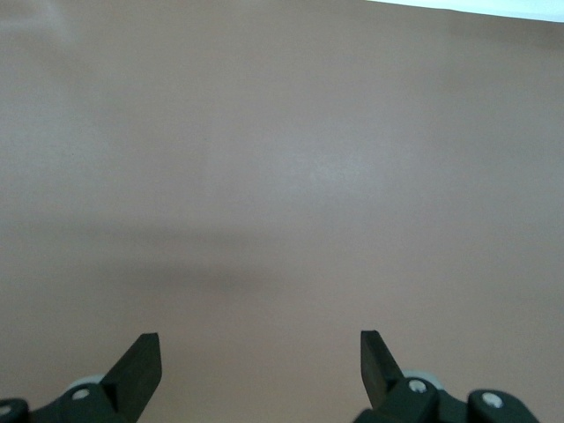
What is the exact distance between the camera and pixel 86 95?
61.8cm

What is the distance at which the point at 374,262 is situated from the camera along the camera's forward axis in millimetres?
649

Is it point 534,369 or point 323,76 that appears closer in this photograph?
point 323,76

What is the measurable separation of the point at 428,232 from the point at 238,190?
369mm

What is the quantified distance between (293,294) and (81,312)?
40.2 centimetres

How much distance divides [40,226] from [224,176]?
0.354m

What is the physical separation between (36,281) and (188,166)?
35.7 cm

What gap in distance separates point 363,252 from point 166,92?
471 mm

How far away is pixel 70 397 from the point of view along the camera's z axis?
10.1cm

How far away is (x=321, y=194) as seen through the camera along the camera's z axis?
0.640 metres

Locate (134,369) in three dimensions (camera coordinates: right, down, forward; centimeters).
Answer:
(-5.5, 5.7, 12.4)

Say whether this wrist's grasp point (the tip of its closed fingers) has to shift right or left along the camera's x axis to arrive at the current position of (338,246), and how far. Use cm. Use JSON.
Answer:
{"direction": "right", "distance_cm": 11.4}

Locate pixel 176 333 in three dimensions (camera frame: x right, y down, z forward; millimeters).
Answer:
(-204, 229, 645)

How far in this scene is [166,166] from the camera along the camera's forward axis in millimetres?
629

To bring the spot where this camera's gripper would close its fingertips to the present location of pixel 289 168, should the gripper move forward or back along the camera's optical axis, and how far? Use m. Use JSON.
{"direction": "forward", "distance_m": 0.472}

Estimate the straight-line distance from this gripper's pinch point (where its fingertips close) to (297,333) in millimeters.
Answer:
518

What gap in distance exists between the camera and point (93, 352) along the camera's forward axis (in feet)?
2.105

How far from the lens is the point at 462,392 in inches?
26.26

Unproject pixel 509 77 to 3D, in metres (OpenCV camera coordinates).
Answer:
(0.425, -0.254, 0.636)

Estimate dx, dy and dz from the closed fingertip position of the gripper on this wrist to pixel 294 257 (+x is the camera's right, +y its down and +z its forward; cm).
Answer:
(3.1, 2.5, 48.0)

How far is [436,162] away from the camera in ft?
2.104

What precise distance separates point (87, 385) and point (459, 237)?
673 mm

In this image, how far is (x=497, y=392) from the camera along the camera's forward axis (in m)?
0.098
